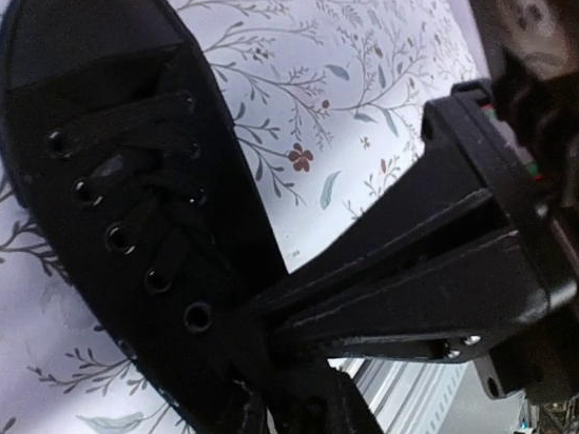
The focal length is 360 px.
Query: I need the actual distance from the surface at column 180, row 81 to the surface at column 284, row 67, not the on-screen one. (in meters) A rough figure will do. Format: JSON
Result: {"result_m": 0.11}
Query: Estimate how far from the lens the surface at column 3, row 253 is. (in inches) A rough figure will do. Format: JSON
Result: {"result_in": 4}
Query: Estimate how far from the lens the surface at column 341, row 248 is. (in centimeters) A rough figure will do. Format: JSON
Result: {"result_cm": 9}
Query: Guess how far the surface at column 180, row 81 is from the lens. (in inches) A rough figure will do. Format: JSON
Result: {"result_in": 5}
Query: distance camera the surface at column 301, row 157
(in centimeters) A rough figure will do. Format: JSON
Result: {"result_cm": 21}
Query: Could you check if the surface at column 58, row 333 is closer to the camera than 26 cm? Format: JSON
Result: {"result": true}
